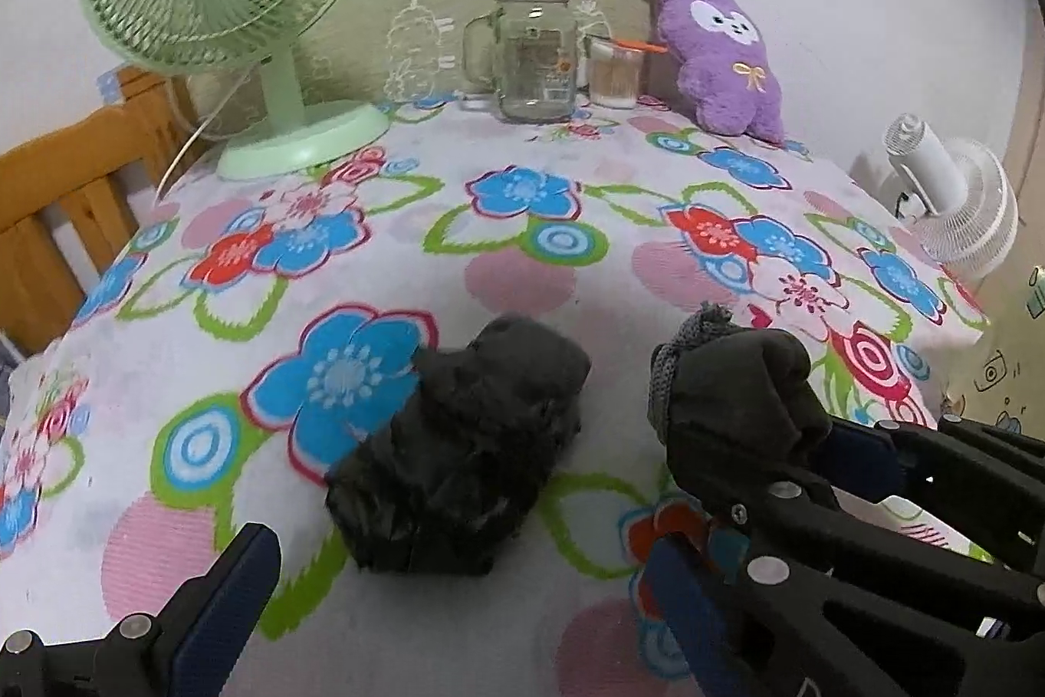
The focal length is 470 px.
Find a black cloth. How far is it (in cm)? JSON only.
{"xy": [449, 478], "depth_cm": 12.0}
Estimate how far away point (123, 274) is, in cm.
27.0
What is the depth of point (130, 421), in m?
0.178
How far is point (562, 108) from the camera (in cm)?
36.3
